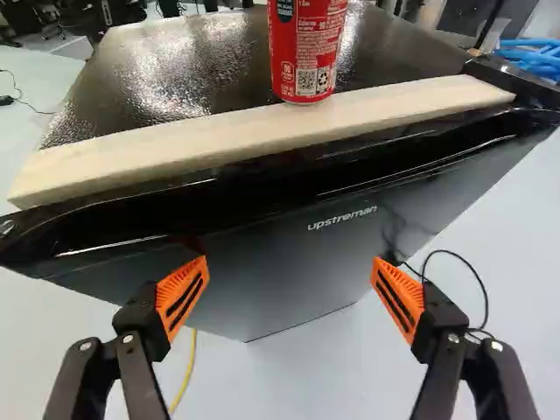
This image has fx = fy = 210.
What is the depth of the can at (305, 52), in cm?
16.1
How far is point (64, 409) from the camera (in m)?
0.075
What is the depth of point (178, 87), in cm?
21.9
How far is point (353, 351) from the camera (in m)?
0.762
